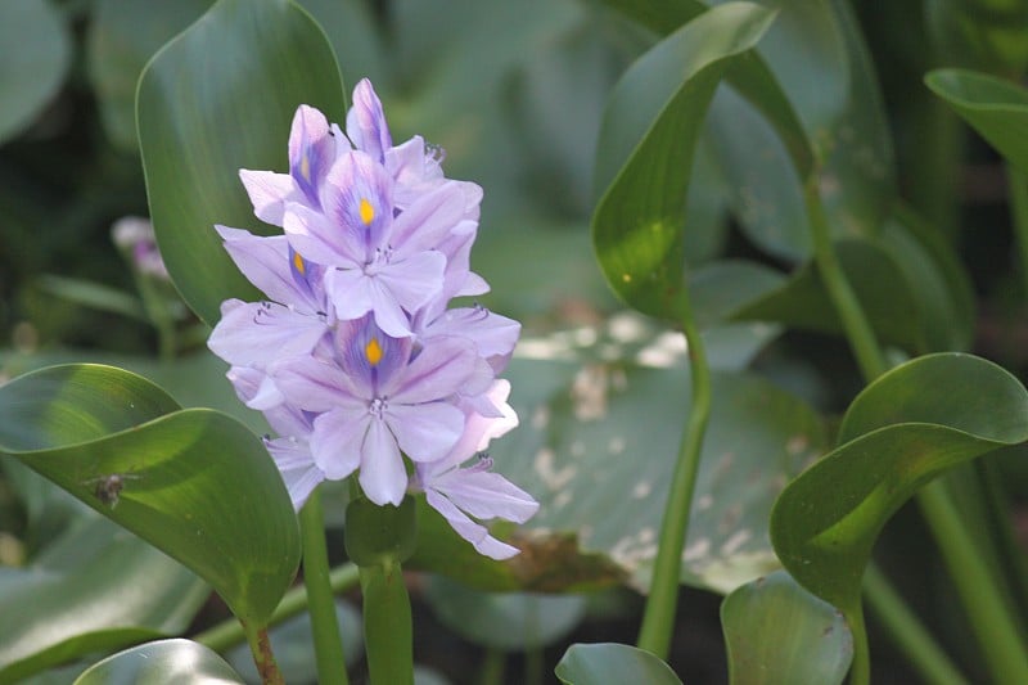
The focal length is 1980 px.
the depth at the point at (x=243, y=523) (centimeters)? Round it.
~50 centimeters

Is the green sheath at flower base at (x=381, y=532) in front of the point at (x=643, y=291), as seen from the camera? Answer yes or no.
Yes

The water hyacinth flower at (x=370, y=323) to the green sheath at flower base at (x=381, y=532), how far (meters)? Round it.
~0.05 meters

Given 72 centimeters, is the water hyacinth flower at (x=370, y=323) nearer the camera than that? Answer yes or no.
Yes

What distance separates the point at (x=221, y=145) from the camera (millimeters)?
~583 millimeters

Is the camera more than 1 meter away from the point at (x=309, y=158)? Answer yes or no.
No

